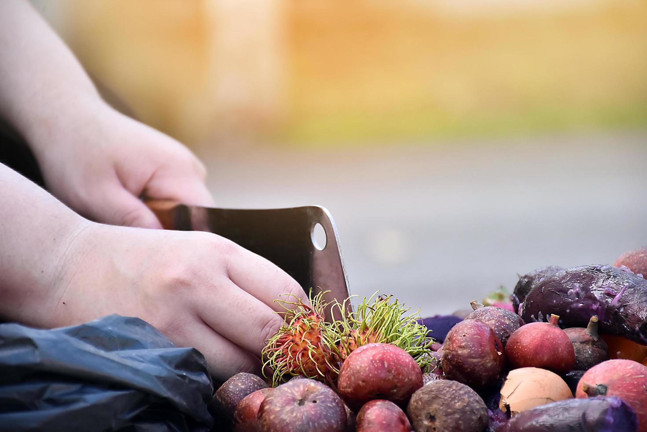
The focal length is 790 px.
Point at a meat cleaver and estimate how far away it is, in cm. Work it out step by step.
Pixel: (272, 238)
Edges: (147, 199), (343, 267)
Size in the image = √((343 - 147)² + (267 - 199)²) = 207 px
Physical size ≈ 14.6 cm
Depth = focal length · physical size / size in the image = 790 · 14.6 / 207 = 55.7 cm
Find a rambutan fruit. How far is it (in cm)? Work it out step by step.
Pixel: (382, 328)
Edges: (335, 322), (432, 339)
Size in the image = √((432 - 335)² + (339 - 322)²) = 98 px
Physical size ≈ 5.3 cm
Depth = focal length · physical size / size in the image = 790 · 5.3 / 98 = 42.7 cm
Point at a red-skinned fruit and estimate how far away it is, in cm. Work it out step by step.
Pixel: (378, 375)
Edges: (337, 381), (420, 370)
Size in the image = √((420 - 337)² + (381 - 370)²) = 84 px
Physical size ≈ 4.0 cm
Depth = focal length · physical size / size in the image = 790 · 4.0 / 84 = 37.6 cm
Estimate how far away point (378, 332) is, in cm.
42.0
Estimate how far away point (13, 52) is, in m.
0.715
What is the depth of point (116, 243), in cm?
46.1
